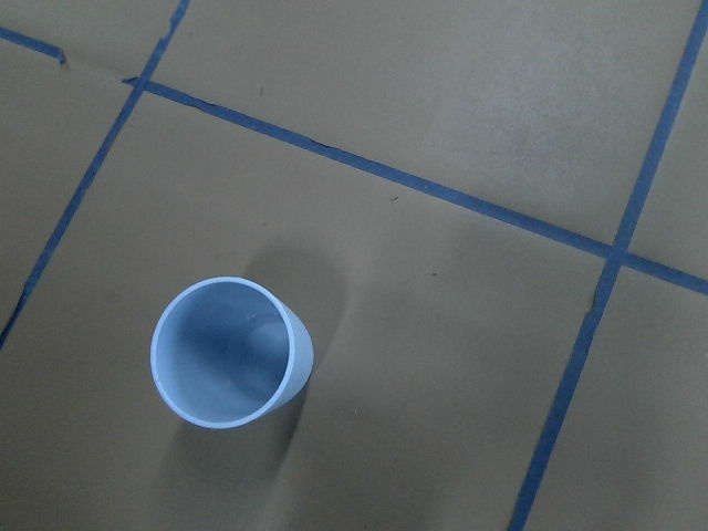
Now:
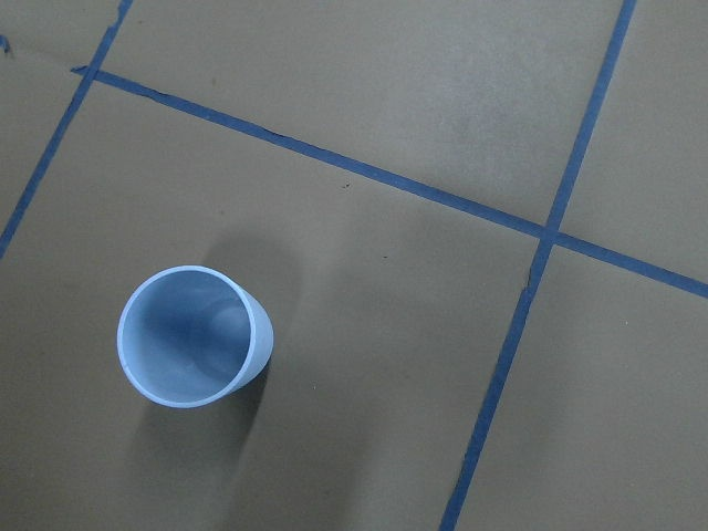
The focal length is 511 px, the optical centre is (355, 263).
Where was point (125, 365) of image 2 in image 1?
[157, 379]
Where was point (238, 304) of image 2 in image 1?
[277, 320]
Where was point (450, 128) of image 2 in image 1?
[507, 140]
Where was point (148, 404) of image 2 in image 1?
[181, 421]
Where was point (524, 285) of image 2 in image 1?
[588, 310]
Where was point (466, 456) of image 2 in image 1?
[520, 496]
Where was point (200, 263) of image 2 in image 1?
[240, 275]
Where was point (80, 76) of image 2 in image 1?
[130, 87]
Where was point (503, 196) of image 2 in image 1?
[565, 212]
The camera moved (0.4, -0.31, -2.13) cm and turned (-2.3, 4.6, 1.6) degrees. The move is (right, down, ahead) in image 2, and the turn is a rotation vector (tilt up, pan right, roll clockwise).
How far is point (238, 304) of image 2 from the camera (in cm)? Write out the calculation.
In image 1: (277, 320)
Lens distortion: small
Without the rotation = (277, 320) rotated by (2.3, -4.6, -1.6) degrees = (236, 303)
Disparity in x = 236 − 238 = -2 px, too small to triangulate
Depth ≈ 37.6 cm
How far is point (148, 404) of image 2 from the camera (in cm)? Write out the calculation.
In image 1: (181, 421)
Lens distortion: small
Without the rotation = (181, 421) rotated by (2.3, -4.6, -1.6) degrees = (141, 409)
Disparity in x = 141 − 148 = -7 px, too small to triangulate
Depth ≈ 37.9 cm
